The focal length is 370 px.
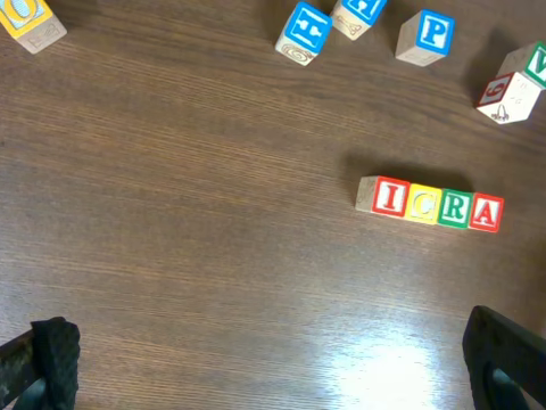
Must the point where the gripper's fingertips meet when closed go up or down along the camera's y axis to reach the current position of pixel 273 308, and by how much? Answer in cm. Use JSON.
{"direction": "down", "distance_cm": 5.4}

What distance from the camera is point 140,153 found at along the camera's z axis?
0.284m

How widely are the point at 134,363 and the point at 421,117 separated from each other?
0.323 m

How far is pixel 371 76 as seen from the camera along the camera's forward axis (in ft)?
1.061

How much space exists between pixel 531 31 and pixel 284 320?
35.6 cm

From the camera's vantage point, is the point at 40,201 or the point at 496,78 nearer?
the point at 40,201

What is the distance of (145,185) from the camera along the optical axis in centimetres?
28.6

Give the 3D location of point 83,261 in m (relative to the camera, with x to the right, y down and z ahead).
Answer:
(-0.146, 0.044, 0.279)

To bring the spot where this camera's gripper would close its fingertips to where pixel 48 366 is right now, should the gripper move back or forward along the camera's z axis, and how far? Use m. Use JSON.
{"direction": "back", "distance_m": 0.017}

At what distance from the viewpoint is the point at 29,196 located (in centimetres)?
26.8

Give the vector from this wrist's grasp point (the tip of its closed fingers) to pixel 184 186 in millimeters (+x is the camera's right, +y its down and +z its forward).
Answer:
(-66, -49, 198)

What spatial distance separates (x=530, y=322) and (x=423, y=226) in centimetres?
15.9

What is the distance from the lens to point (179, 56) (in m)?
0.286

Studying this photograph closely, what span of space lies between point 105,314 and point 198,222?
103 millimetres

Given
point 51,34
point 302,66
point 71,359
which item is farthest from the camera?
point 302,66

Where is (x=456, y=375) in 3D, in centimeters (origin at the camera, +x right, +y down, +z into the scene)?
(17.7, 16.4, 36.0)

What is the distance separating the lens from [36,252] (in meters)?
0.271

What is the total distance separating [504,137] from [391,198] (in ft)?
0.488

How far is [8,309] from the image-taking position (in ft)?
0.881

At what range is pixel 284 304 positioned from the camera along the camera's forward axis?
1.042ft

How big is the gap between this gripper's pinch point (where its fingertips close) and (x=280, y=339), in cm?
23.8

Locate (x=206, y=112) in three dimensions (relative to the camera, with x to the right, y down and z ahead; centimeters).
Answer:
(-5.3, -7.4, 29.4)

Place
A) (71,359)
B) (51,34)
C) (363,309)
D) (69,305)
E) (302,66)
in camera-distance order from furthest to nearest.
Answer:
(363,309) → (302,66) → (69,305) → (51,34) → (71,359)

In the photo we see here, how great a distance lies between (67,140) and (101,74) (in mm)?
56

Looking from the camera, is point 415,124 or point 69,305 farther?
point 415,124

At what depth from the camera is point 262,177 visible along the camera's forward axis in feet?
1.006
